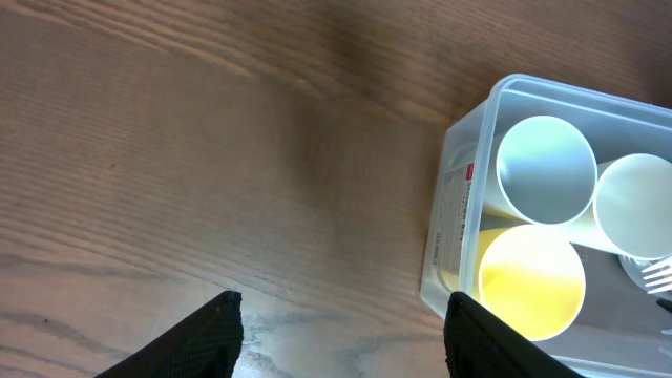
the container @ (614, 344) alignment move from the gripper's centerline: 10.4 in right, 8.0 in down
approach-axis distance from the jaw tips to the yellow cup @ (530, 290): 4.5 in
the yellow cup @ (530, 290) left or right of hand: right
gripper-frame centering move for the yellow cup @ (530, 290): 5.4 in right, 3.8 in down
